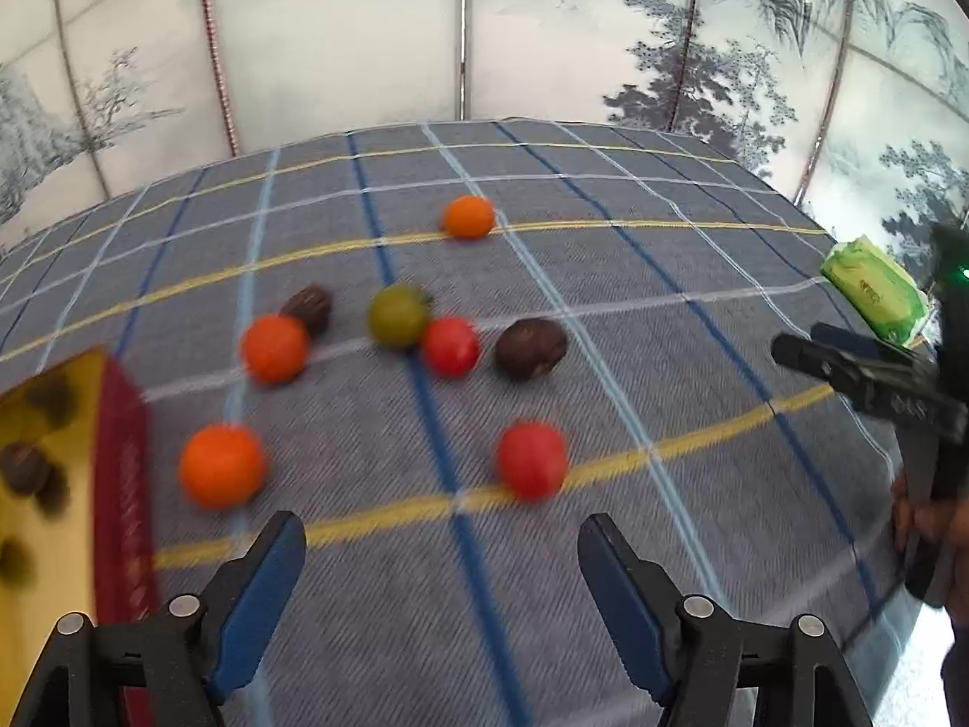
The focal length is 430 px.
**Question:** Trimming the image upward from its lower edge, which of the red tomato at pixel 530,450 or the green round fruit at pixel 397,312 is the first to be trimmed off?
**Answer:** the red tomato

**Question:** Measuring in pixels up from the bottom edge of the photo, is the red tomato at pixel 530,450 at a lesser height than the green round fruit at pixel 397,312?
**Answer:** yes

